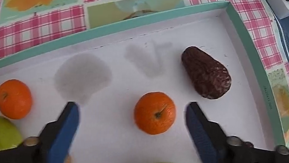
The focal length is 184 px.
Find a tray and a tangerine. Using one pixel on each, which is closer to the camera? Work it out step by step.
Tray: at (243, 32), depth ~ 16.8 cm
Tangerine: at (155, 112), depth ~ 13.8 cm
Comparison: 13.8 < 16.8
Closer: tangerine
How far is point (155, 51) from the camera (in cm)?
18.5
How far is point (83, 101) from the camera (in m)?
0.17
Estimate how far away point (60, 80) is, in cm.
17.3
